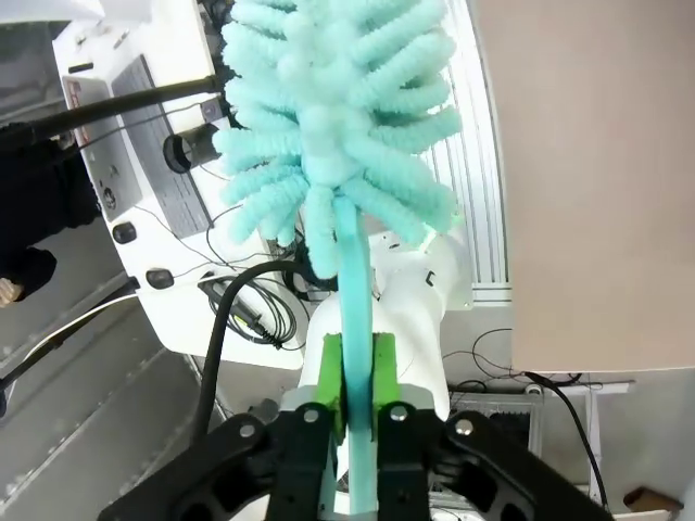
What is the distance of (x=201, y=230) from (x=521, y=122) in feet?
2.380

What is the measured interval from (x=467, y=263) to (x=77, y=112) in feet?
2.359

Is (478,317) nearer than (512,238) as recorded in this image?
No

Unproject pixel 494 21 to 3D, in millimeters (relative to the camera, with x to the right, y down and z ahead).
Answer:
(204, -343, 442)

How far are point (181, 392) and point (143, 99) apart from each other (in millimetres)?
2682

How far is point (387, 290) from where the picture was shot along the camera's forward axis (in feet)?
2.167

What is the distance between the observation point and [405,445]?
0.298 ft

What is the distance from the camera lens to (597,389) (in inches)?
59.30

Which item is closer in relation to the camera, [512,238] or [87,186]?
[512,238]

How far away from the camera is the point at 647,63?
14.70 inches

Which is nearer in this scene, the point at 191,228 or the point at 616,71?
the point at 616,71

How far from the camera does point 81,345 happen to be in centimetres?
190.3

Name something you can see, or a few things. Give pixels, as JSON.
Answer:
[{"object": "fluffy teal duster", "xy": [326, 118]}]

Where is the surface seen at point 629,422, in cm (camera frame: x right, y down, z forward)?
(146.3, 80.3, 154.8)

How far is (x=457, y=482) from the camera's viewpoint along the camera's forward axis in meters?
0.092

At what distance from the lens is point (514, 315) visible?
25.45 inches

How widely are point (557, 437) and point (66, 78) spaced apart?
237.1 centimetres

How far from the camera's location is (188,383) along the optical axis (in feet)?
8.598
